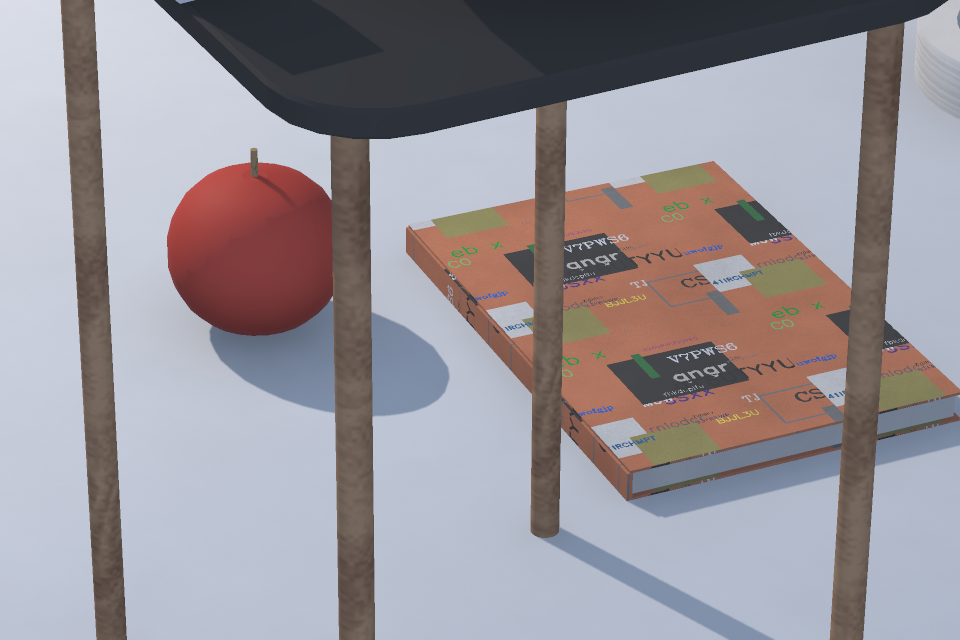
Question: please estimate depth for the surface at (501,61)
Report lengths in metres. Just the number.
Answer: 0.89

Question: The surface at (500,123) or the surface at (733,444): which one is farther away from the camera?
Answer: surface at (500,123)

Question: I need to know if the book at (678,328) is closer than 2 m to the camera.
Answer: yes

Question: Can you tell if the surface at (255,156) is more than 2 m away from the camera?
Answer: no

Question: From where this photo was taken, how far away is the surface at (951,50) (metres)? Just the number.
Answer: 1.47

Question: depth of the surface at (787,366)
Report lengths in metres. Just the number.
Answer: 1.28

Question: From the camera, how far is the surface at (916,254) (metres)? Just the number.
Answer: 1.37

